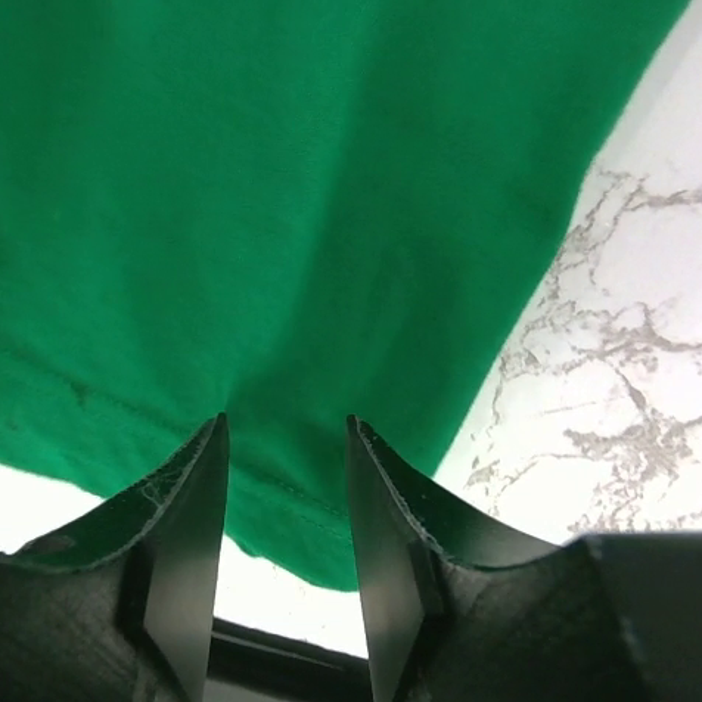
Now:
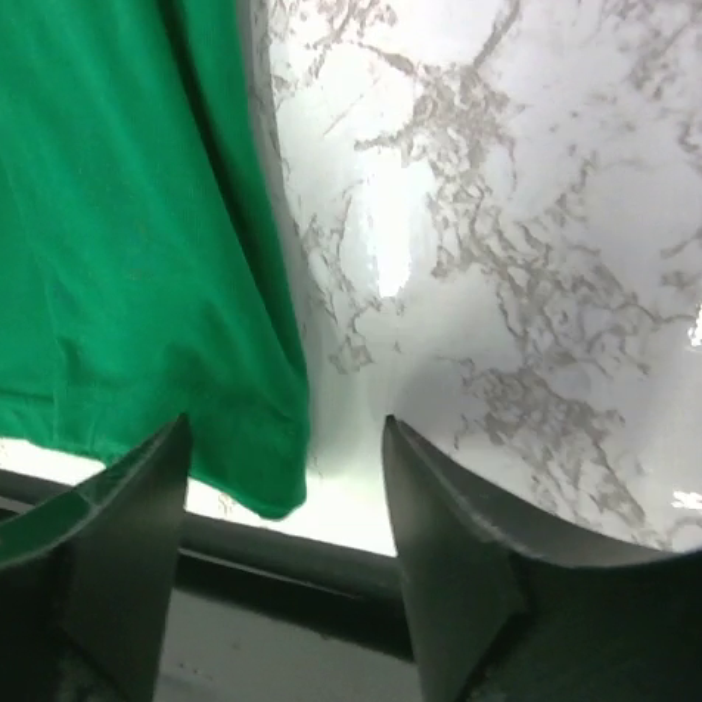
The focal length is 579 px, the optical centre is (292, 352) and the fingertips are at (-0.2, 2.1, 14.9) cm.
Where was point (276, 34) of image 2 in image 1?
[552, 324]
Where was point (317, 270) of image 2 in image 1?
[475, 495]
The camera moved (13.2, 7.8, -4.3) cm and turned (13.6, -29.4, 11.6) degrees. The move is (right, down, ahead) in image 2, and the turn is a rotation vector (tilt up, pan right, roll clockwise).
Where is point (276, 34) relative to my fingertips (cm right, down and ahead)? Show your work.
Same point in image 1: (552, 324)
Lens distortion: small
Corrected for the turn = (552, 324) rotated by (-13.6, 29.4, -11.6) degrees = (1076, 365)
Parallax in x = 1076 - 276 = 800 px
Pixels from centre = 1076 - 292 = 784 px
Depth = (focal length * move right - pixels from centre * move ahead) / parallax = (579 * 13.2 - 784 * (-4.3)) / 800 = (7642.8 - (-3371.2)) / 800 = 11014 / 800 = 13.8 cm
Right of the camera = (x - centre x) * depth / focal length = (276 - 292) * 13.8 / 579 = -0.4 cm
Down from the camera = (y - centre y) * depth / focal length = (34 - 352) * 13.8 / 579 = -7.6 cm
Offset = (right, down, depth) - fingertips = (-0.4, -7.6, 13.8) - (-0.2, 2.1, 14.9) = (-0.2, -9.7, -1.1) cm
Between the fingers? no
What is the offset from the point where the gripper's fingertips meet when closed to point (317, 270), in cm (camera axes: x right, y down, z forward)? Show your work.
Same point in image 1: (475, 495)
Lens distortion: small
Corrected for the turn = (475, 495) rotated by (-13.6, 29.4, -11.6) degrees = (1032, 654)
Parallax in x = 1032 - 317 = 715 px
Pixels from centre = 1032 - 292 = 740 px
Depth = (focal length * move right - pixels from centre * move ahead) / parallax = (579 * 13.2 - 740 * (-4.3)) / 715 = (7642.8 - (-3182)) / 715 = 10824.8 / 715 = 15.1 cm
Right of the camera = (x - centre x) * depth / focal length = (317 - 292) * 15.1 / 579 = 0.7 cm
Down from the camera = (y - centre y) * depth / focal length = (270 - 352) * 15.1 / 579 = -2.1 cm
Offset = (right, down, depth) - fingertips = (0.7, -2.1, 15.1) - (-0.2, 2.1, 14.9) = (0.9, -4.2, 0.2) cm
Between the fingers? no
